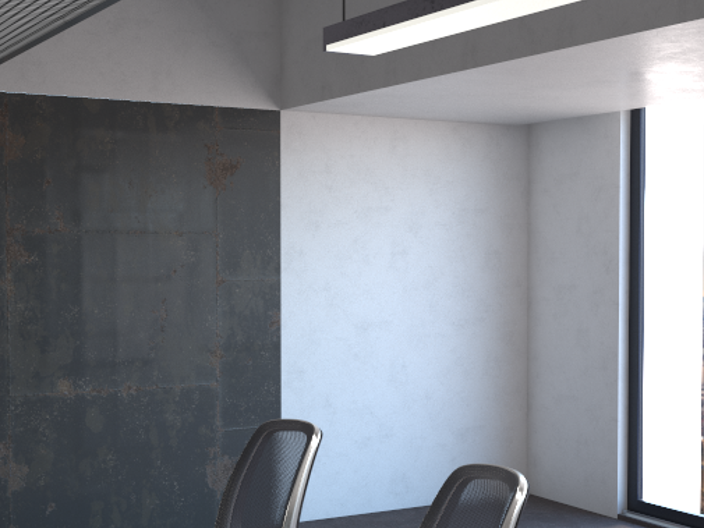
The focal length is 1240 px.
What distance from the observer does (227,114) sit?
24.4ft

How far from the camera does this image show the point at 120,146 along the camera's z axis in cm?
715

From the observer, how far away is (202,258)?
7387 mm

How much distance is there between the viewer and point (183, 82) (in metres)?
7.32

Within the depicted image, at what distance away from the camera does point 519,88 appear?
6423mm

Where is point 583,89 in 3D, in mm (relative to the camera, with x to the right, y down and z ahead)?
(1217, -916, 6447)

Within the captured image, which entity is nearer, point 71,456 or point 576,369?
point 71,456

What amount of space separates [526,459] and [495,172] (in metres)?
2.00

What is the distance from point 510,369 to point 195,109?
2.80 m

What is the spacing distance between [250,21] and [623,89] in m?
2.36

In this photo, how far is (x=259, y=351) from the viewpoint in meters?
7.56

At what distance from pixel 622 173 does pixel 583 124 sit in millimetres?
496

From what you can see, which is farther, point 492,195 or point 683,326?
point 492,195

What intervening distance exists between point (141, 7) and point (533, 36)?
2.77m

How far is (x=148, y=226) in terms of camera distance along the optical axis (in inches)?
285

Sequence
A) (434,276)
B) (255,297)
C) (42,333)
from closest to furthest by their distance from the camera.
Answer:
(42,333), (255,297), (434,276)

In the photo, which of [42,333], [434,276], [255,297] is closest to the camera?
[42,333]

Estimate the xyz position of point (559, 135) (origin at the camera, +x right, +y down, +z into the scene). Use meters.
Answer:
(1.38, -0.85, 8.16)

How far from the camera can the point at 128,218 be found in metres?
7.18

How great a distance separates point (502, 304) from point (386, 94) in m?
2.21

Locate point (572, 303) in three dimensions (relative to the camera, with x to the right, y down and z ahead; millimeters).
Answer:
(1450, 256, 8046)

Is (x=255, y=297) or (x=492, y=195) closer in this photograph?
(x=255, y=297)

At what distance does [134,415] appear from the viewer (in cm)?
720
